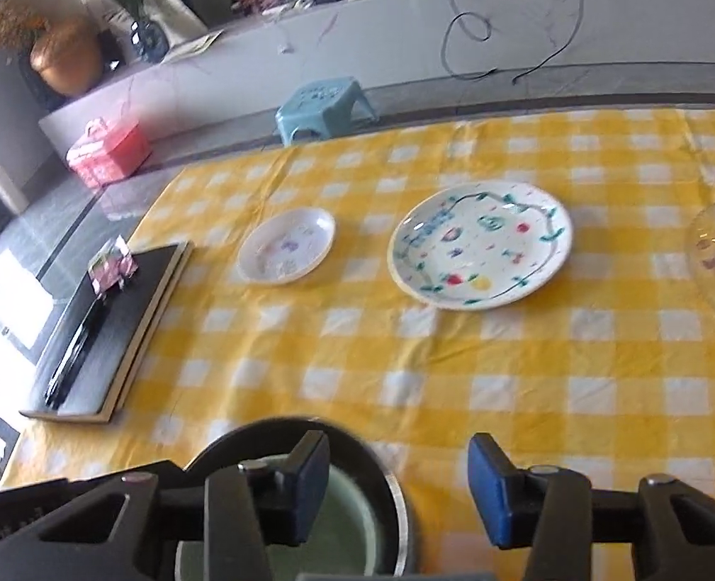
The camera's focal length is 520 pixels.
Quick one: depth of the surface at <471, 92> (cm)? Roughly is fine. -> I'd estimate 142 cm.
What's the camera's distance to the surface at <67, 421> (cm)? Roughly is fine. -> I'd estimate 42 cm.
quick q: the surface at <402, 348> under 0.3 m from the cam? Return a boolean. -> False
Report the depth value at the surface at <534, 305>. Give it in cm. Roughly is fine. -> Around 37 cm.
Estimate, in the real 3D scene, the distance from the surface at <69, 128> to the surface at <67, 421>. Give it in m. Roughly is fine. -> About 2.07 m apart.
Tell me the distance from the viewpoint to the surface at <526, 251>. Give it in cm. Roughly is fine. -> That's 40 cm.
